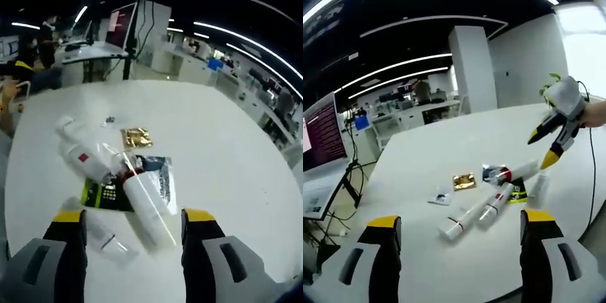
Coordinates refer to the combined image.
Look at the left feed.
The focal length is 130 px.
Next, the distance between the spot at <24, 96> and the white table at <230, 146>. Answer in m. 1.636
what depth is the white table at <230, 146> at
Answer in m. 0.393
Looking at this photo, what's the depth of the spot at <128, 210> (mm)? 193
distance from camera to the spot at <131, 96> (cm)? 44.2
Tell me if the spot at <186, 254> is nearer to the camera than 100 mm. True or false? true
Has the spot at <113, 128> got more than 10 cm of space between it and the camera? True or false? true
